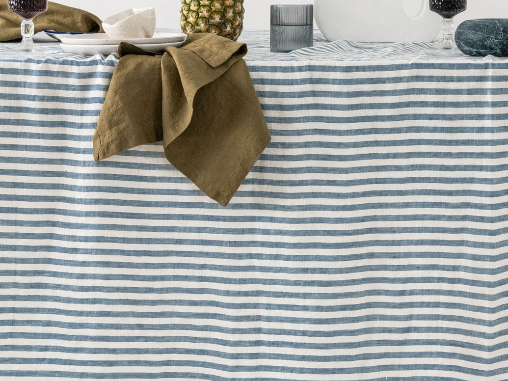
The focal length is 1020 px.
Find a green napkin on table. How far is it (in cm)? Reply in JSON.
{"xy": [187, 110], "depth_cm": 151.6}
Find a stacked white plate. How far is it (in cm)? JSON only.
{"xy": [111, 43], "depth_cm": 162.1}
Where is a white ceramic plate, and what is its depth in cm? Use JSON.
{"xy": [115, 41], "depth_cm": 162.4}
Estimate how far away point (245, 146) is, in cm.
153.4
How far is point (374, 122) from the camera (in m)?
1.59
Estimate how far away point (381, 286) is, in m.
1.60
